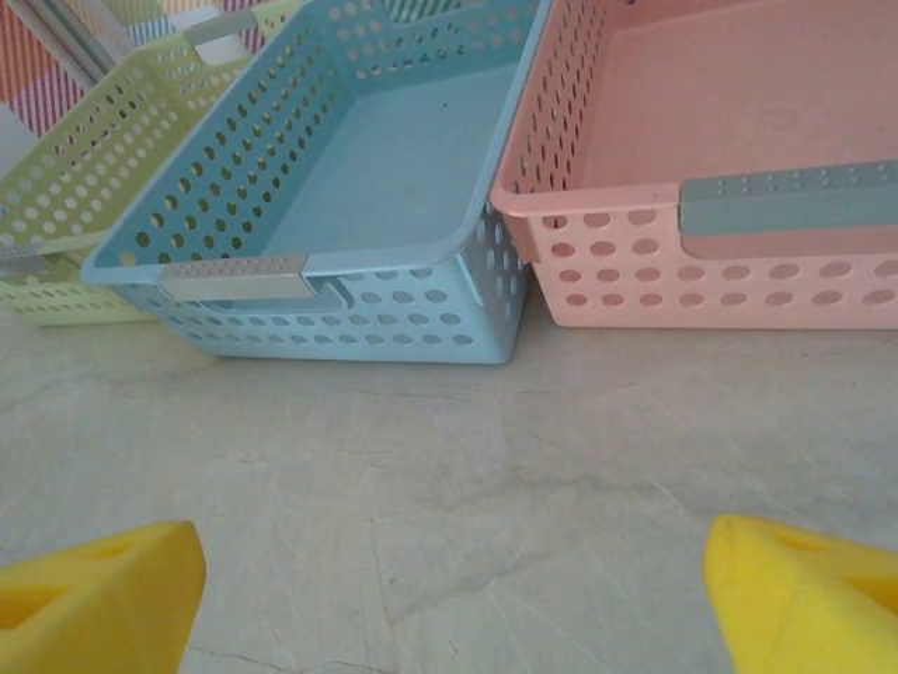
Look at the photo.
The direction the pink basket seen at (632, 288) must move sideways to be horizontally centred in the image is left.
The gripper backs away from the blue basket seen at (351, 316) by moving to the right.
